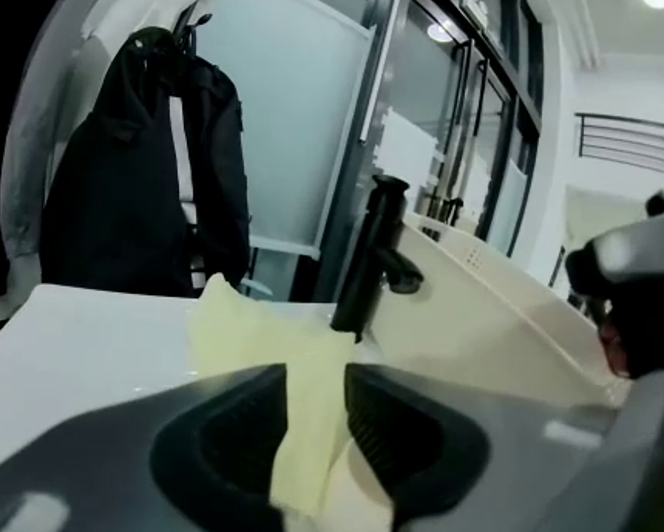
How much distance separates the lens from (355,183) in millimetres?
1081

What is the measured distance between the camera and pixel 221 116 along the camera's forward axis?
13.87 inches

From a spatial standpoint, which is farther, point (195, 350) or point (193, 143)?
point (193, 143)

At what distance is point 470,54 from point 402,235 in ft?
6.631

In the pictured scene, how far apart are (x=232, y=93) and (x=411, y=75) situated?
1263 millimetres

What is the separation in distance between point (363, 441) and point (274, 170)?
1.046 m

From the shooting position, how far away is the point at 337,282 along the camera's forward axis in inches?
50.13

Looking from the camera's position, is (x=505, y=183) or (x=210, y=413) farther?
(x=505, y=183)

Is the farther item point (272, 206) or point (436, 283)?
point (272, 206)

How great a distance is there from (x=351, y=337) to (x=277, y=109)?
39.75 inches

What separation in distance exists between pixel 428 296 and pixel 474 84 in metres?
2.045

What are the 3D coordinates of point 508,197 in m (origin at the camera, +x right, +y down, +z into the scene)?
(1.993, -0.734, 2.221)

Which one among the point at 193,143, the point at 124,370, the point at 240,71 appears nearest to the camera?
the point at 124,370

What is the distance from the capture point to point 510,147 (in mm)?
1844

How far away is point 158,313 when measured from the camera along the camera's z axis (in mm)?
197

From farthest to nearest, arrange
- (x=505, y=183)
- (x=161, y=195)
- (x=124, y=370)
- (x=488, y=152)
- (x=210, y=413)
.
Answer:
(x=505, y=183) → (x=488, y=152) → (x=161, y=195) → (x=124, y=370) → (x=210, y=413)

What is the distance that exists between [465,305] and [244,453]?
0.587ft

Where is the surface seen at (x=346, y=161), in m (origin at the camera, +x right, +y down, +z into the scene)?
(0.075, -0.499, 1.051)

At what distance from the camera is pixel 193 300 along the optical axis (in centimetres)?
23.0

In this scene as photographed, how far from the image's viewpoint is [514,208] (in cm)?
241.0

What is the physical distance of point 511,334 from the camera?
0.456ft

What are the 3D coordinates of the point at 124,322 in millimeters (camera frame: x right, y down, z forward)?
(-192, 57, 170)

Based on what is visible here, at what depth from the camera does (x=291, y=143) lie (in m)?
0.957
